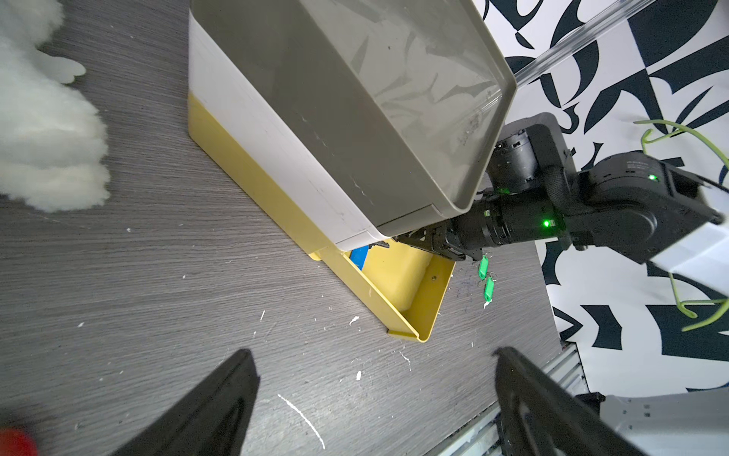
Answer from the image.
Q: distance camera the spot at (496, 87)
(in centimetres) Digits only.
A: 24.1
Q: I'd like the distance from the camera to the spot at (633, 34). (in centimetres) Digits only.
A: 60.6
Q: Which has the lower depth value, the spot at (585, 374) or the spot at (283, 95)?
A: spot at (283, 95)
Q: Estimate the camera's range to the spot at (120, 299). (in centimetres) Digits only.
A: 21.0
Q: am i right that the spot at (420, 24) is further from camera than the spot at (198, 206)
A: No.
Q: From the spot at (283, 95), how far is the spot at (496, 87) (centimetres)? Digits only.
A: 19.6
